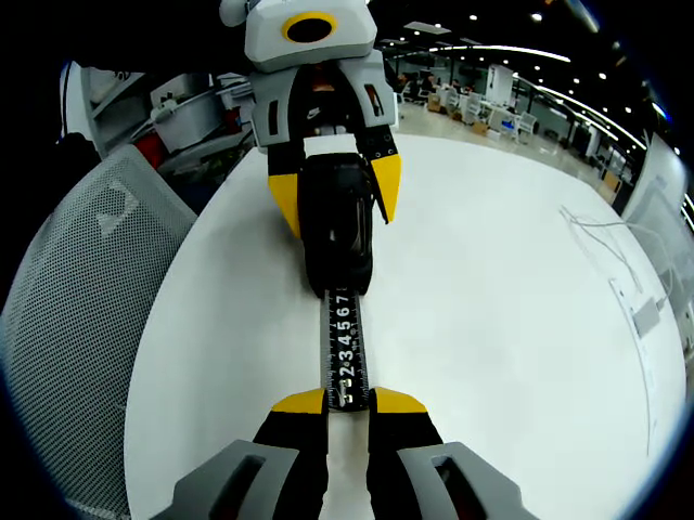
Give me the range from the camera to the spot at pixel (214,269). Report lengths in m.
The distance from the camera to the spot at pixel (214,269) is 0.187 m.

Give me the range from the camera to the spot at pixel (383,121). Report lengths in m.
The distance from the camera to the spot at pixel (383,121) is 0.125 m.

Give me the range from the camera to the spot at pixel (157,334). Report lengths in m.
The distance from the camera to the spot at pixel (157,334) is 0.144 m.

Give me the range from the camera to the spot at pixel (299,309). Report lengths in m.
The distance from the camera to the spot at pixel (299,309) is 0.159 m.

